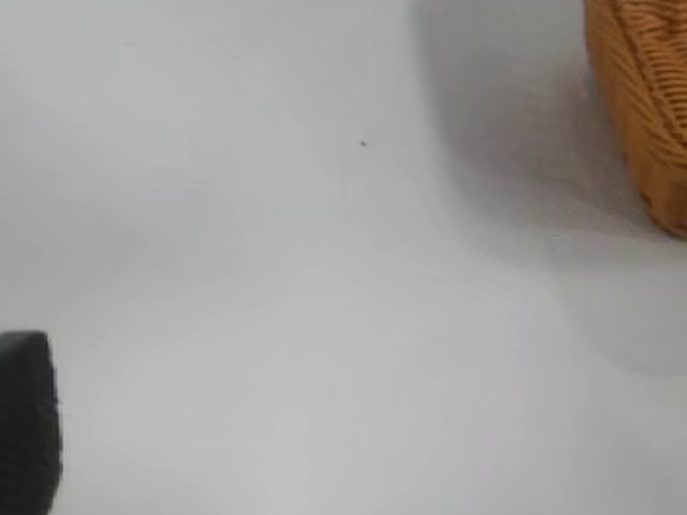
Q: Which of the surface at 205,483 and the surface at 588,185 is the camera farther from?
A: My answer is the surface at 588,185.
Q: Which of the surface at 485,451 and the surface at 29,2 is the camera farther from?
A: My answer is the surface at 29,2.
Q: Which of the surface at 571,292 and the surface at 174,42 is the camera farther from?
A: My answer is the surface at 174,42.
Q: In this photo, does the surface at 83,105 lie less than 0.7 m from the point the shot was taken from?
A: Yes
